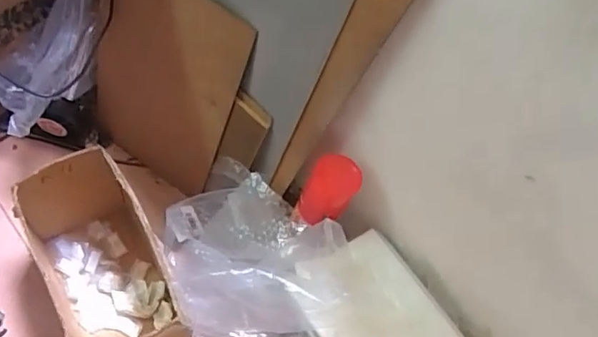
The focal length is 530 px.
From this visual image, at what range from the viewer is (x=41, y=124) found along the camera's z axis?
3.161ft

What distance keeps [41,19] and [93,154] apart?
1.123 feet

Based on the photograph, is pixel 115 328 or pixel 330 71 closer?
pixel 330 71

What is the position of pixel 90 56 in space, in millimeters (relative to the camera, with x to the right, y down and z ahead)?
(-366, -196, 877)

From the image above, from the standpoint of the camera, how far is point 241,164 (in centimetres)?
84.9

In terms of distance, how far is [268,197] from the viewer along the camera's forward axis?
0.803m

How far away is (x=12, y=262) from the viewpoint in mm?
907

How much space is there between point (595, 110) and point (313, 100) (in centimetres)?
29.3

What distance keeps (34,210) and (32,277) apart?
0.173 meters

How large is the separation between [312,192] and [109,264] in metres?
0.418

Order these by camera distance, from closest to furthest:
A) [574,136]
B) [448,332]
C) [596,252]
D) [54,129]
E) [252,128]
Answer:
[574,136] < [596,252] < [448,332] < [252,128] < [54,129]

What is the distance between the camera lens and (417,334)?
711 mm

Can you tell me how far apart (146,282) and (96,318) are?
0.105m

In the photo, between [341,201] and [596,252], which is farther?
[341,201]

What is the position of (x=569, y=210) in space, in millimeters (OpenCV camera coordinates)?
(255, 41, 557)

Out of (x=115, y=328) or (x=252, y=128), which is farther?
(x=115, y=328)

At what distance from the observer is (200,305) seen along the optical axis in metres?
0.728

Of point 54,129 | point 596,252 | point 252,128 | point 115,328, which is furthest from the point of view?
point 54,129

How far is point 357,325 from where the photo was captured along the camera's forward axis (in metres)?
0.715

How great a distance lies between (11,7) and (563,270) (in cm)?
85.8

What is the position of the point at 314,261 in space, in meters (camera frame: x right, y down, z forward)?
(0.017, 0.129, 0.740)

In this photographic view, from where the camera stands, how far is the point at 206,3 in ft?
2.270

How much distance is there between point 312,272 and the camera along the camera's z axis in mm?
733
